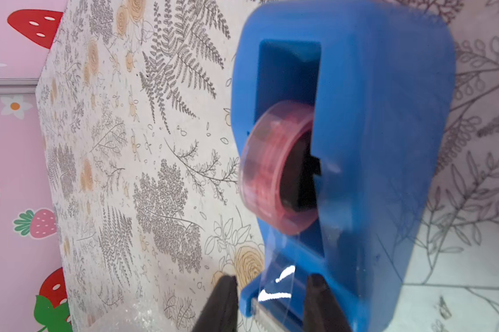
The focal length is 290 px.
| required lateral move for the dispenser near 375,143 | Right. |
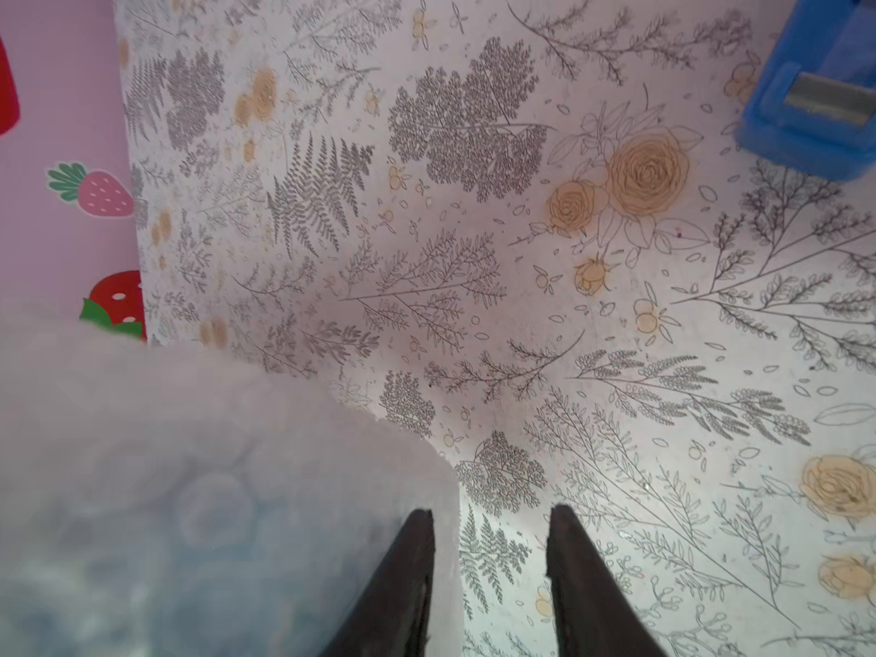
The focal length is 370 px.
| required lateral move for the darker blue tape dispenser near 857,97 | Right. |
